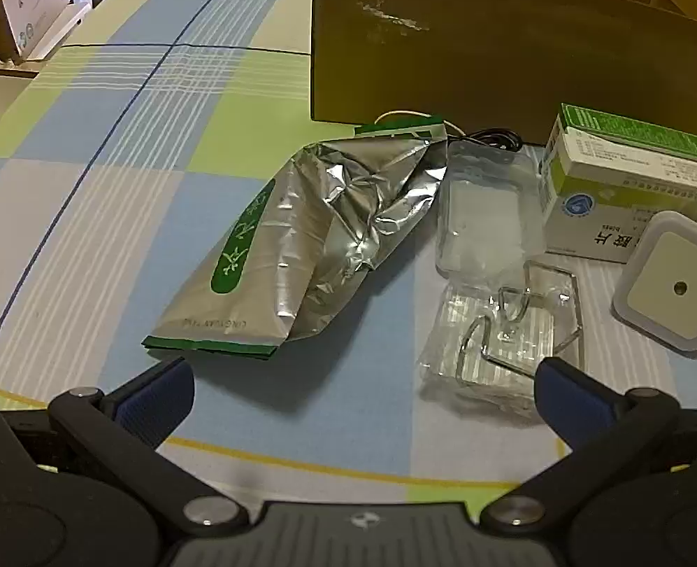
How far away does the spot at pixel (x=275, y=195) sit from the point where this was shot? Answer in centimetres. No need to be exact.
roughly 24 cm
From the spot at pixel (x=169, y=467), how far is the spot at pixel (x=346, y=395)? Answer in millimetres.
roughly 161 mm
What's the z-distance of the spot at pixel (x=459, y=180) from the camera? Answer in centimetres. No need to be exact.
roughly 33 cm
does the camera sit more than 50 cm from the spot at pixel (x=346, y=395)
no
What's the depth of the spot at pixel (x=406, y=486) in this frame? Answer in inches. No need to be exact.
roughly 8 in
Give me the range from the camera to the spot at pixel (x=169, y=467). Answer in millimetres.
roughly 73 mm
